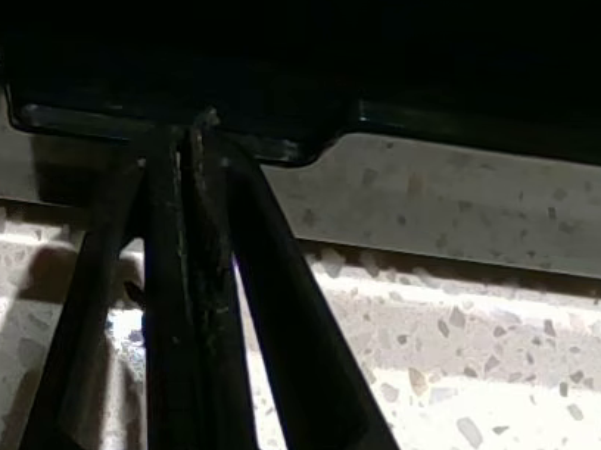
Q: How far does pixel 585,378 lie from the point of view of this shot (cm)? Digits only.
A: 18.6
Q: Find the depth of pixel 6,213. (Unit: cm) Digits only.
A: 16.4
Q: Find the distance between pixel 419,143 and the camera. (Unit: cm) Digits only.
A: 13.1
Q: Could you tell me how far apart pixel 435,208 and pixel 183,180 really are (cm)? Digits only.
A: 5.0
